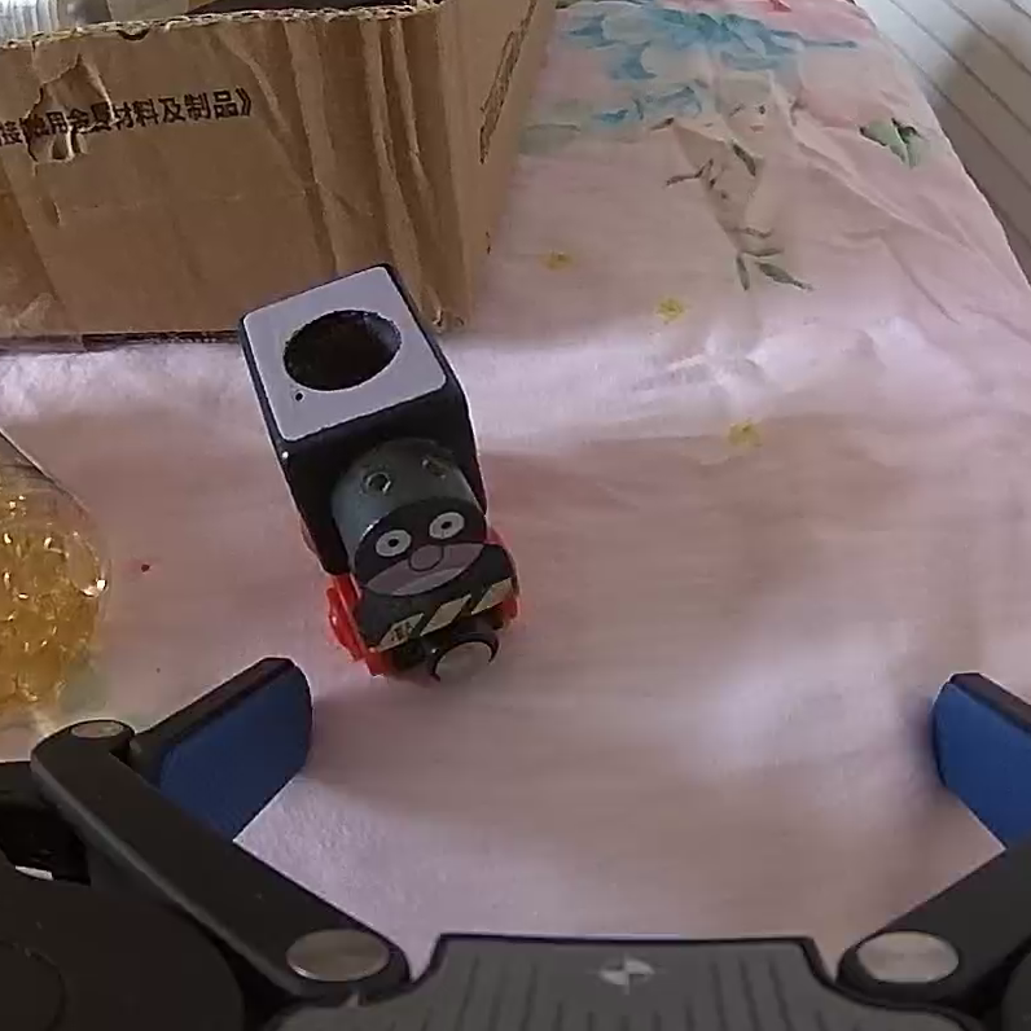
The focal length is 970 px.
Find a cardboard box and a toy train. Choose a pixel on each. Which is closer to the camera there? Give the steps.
Cardboard box: at (165, 175), depth ≈ 16.8 cm
Toy train: at (367, 409), depth ≈ 12.8 cm
Compare the depths: 12.8 < 16.8
Closer: toy train
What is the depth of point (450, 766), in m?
0.141
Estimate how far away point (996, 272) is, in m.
0.226
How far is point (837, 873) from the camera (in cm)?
12.8
